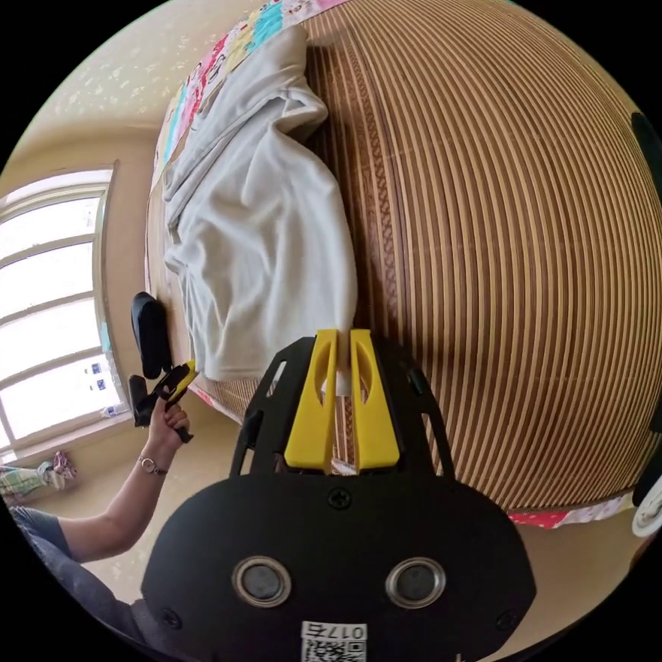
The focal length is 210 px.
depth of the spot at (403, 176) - 4.0 inches
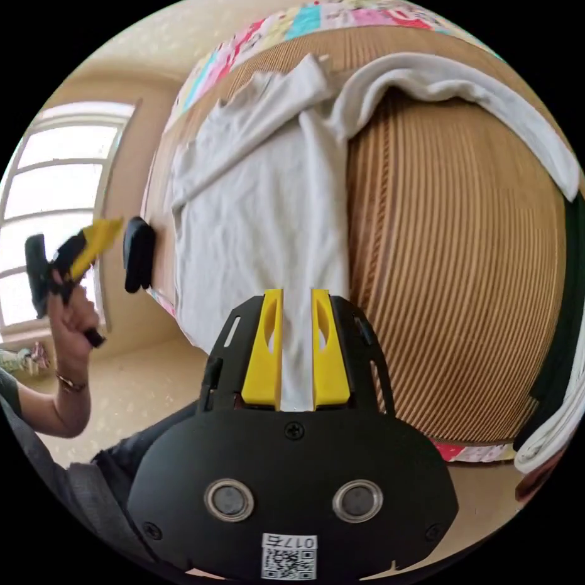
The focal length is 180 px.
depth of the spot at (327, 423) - 1.8 inches
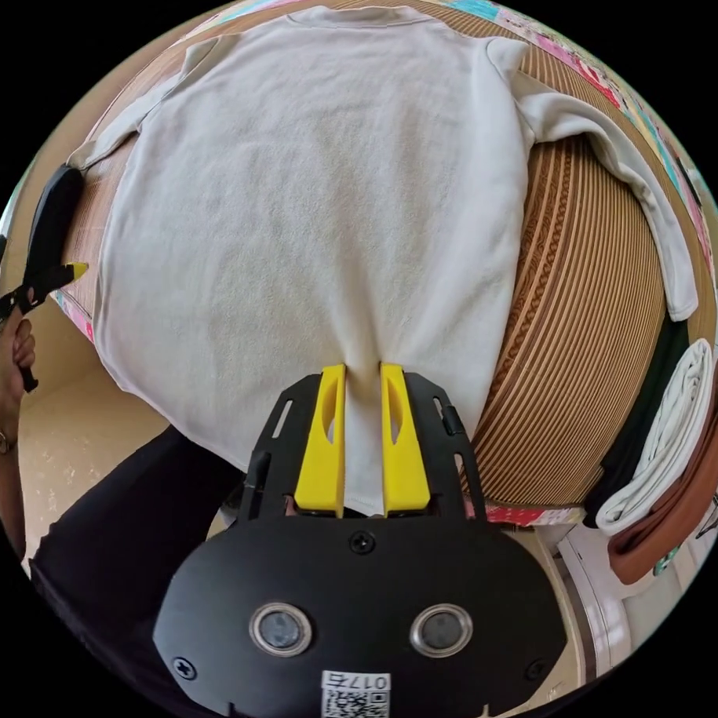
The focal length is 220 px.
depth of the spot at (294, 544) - 1.6 inches
